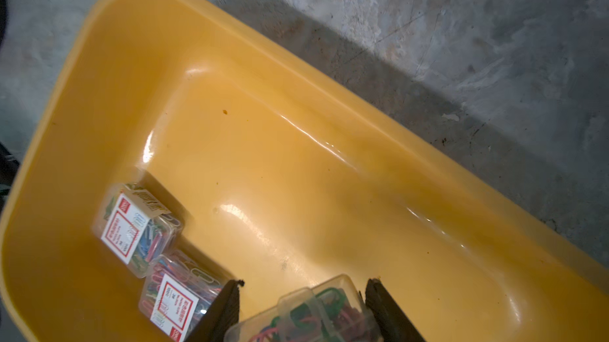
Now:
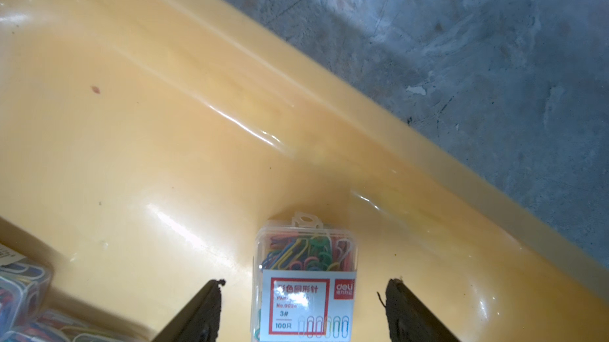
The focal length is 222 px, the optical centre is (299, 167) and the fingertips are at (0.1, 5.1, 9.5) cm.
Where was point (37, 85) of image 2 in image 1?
[195, 109]
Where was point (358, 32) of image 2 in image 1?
[402, 74]
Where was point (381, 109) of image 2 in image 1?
[417, 136]
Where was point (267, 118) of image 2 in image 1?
[330, 133]
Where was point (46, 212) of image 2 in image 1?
[187, 186]
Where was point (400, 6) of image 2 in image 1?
[437, 54]
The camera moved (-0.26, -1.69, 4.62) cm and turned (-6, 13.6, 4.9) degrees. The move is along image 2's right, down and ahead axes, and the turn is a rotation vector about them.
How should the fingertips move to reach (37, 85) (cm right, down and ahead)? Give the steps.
Same point in image 1: (195, 109)
Lens distortion: small
Without the rotation = (195, 109) rotated by (6, -13.6, -4.9) degrees = (109, 85)
Shift in x = 109 - 37 = 72 px
Pixels from centre = 109 - 299 = -190 px
Depth = (focal length * move right - pixels from centre * move ahead) / shift = (222 * (-0.26) - (-190) * 4.62) / 72 = (-57.72 - (-877.8)) / 72 = 820.08 / 72 = 11.4 cm
Right of the camera: about -13.5 cm
Down from the camera: about -4.0 cm
From the fingertips = (right, down, depth) - fingertips = (-13.5, -4.0, 11.4) - (0.1, 5.1, 9.5) = (-13.6, -9.1, 1.9) cm
If I closed now, would that point be between the fingertips? no
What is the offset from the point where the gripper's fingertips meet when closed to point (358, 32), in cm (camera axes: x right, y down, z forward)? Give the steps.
Same point in image 1: (402, 74)
Lens distortion: small
Without the rotation = (402, 74) rotated by (6, -13.6, -4.9) degrees = (338, 47)
Shift in x = 338 - 358 = -20 px
Pixels from centre = 338 - 299 = 39 px
Depth = (focal length * move right - pixels from centre * move ahead) / shift = (222 * (-0.26) - 39 * 4.62) / (-20) = (-57.72 - 180.18) / (-20) = -237.9 / (-20) = 11.9 cm
Right of the camera: about 3.2 cm
Down from the camera: about -6.8 cm
From the fingertips = (right, down, depth) - fingertips = (3.2, -6.8, 11.9) - (0.1, 5.1, 9.5) = (3.1, -11.9, 2.4) cm
If I closed now, would that point be between the fingertips? no
